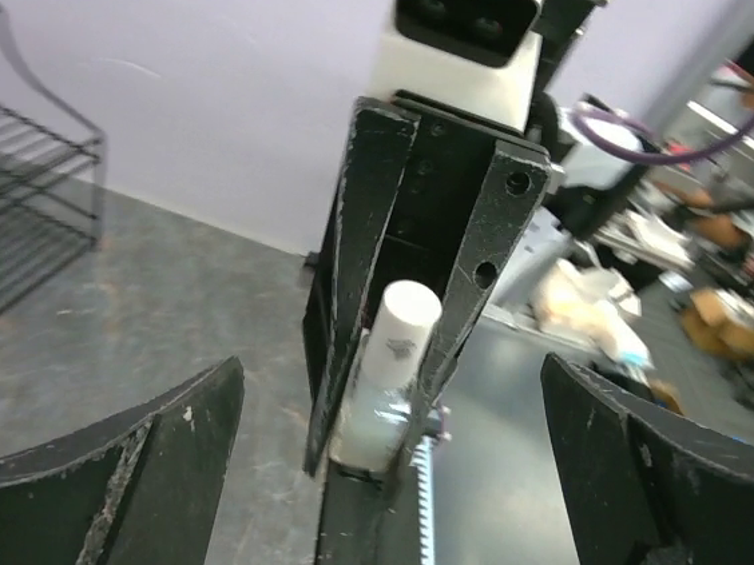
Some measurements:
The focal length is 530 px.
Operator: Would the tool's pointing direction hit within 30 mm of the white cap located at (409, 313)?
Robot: Yes
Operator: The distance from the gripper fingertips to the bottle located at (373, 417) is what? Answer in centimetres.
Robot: I estimate 1.9 cm.
